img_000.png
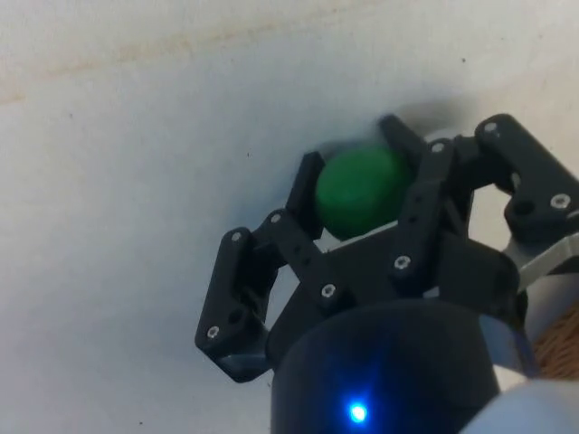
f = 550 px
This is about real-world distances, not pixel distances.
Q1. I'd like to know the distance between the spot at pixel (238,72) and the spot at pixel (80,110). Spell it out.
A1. seventy-five millimetres

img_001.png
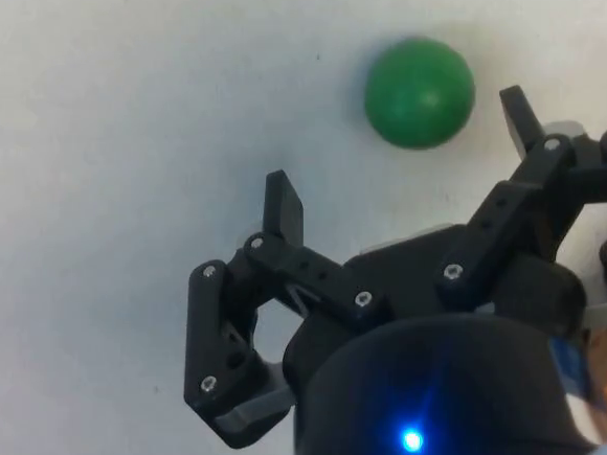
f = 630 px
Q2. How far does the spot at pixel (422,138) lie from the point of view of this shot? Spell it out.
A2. two hundred forty-eight millimetres

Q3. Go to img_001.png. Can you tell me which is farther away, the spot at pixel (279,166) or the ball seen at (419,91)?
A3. the spot at pixel (279,166)

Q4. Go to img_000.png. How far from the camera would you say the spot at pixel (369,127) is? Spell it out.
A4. two hundred forty-seven millimetres

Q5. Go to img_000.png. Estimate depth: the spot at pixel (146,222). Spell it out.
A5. two hundred ninety-one millimetres

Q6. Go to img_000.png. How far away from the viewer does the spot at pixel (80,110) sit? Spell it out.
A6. two hundred forty-eight millimetres

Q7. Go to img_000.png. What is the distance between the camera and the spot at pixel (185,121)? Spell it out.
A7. two hundred forty-nine millimetres

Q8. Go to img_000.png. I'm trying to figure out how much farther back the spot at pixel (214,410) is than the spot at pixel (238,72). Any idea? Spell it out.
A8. one hundred seventy-nine millimetres

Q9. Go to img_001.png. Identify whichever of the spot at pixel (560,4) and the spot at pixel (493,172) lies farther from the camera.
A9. the spot at pixel (493,172)

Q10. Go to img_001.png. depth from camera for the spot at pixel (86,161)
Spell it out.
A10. three hundred fourteen millimetres

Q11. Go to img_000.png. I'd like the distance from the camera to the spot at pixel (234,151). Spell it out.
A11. two hundred fifty-eight millimetres

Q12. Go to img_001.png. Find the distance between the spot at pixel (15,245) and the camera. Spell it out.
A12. three hundred fifty-four millimetres

